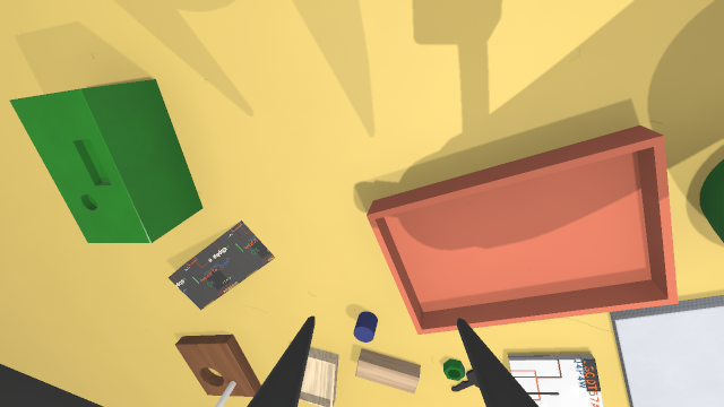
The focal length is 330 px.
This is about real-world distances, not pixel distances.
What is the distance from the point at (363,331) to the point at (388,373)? About 5.5 centimetres.
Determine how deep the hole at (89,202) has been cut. About 0.5 centimetres.
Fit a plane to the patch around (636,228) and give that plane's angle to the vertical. About 90 deg.
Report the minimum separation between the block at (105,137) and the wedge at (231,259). About 2.8 centimetres.
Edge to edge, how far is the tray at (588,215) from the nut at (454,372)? About 5.4 centimetres.
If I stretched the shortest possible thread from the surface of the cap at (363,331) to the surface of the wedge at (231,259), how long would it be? About 9.0 centimetres.
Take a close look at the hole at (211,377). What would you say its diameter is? About 3.0 centimetres.
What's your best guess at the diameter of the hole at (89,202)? About 1.3 centimetres.
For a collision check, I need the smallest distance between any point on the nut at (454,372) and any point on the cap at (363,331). About 7.0 centimetres.
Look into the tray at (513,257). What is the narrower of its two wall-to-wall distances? About 10.0 centimetres.
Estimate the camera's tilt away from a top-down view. About 29 deg.
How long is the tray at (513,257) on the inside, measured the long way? About 15.5 centimetres.
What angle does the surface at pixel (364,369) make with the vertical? About 89 deg.
